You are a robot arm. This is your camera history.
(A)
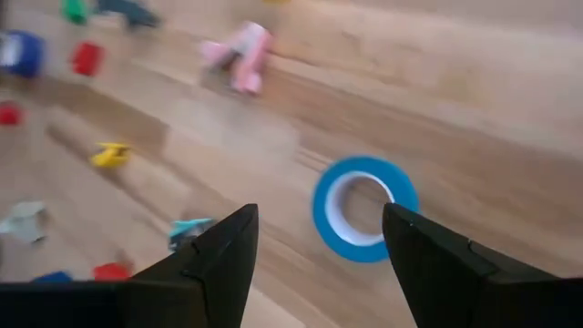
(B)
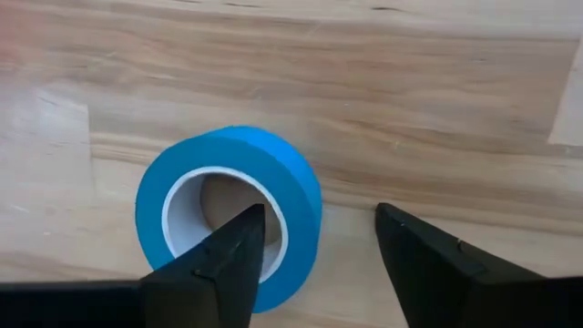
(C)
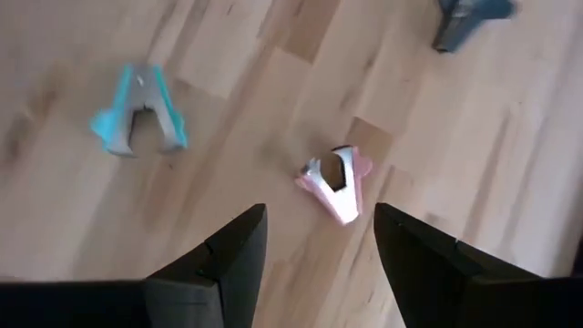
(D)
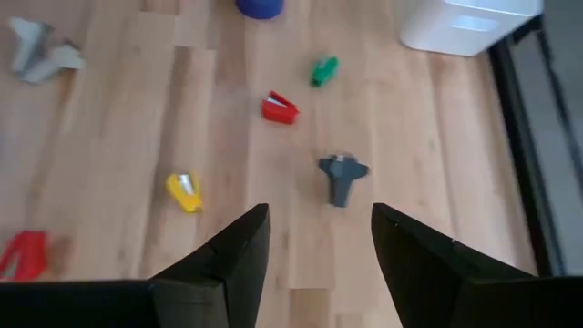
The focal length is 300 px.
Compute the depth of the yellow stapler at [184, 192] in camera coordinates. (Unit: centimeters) 26.2
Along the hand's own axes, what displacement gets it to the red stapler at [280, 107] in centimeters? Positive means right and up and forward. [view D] -2.7, +0.3, +21.1
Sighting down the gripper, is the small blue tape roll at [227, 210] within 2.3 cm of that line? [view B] no
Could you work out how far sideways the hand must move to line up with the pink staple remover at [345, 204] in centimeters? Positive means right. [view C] +2.5
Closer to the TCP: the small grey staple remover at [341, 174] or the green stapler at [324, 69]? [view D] small grey staple remover
